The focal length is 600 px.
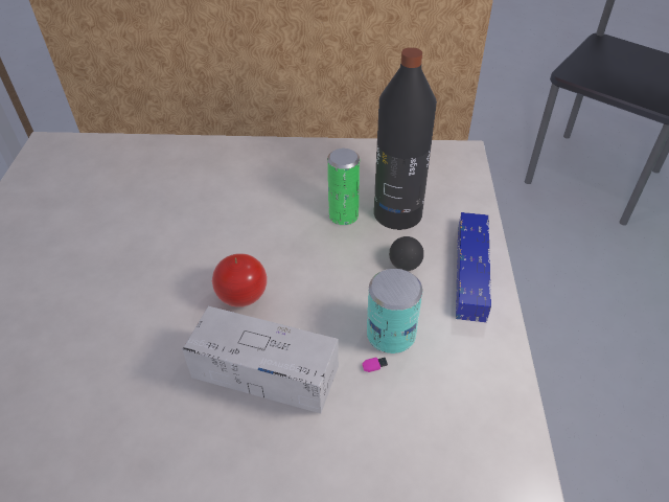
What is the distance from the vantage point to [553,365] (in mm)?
1731

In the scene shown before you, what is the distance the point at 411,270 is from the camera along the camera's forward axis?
96.0cm

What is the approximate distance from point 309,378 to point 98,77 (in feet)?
3.179

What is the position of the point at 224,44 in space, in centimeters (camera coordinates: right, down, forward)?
(-23.8, -44.7, 130.4)

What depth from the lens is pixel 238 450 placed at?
77.0cm

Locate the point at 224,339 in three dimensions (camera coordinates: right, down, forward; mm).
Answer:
(-147, 118, 804)

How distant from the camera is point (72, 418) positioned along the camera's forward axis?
805 mm

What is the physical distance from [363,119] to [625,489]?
3.715 feet

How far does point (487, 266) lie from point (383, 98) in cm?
30.5

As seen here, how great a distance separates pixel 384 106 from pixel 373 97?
509 mm

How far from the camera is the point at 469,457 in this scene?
756mm

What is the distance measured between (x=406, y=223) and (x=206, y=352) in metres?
0.422

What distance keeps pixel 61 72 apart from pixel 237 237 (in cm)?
67.7

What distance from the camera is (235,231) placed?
1.046 m

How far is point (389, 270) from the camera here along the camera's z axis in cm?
83.2

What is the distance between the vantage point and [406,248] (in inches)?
36.96

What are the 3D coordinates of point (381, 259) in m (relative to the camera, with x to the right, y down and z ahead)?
(0.078, 0.015, 0.996)

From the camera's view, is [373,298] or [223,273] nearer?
[373,298]

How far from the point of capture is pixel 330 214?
1047mm
